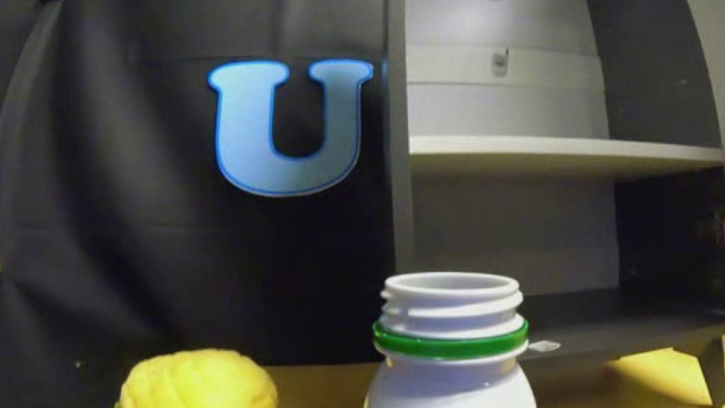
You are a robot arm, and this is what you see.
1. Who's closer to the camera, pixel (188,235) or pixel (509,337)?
pixel (509,337)
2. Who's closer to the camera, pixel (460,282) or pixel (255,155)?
pixel (460,282)
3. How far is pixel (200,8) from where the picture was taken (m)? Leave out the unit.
0.57
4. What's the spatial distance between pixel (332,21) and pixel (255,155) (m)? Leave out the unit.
0.22
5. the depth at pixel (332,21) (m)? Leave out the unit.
0.54
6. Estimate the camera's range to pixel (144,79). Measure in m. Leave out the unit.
0.57
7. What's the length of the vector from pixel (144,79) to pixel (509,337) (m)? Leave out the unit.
0.65
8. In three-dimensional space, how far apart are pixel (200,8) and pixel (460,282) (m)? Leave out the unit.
0.64
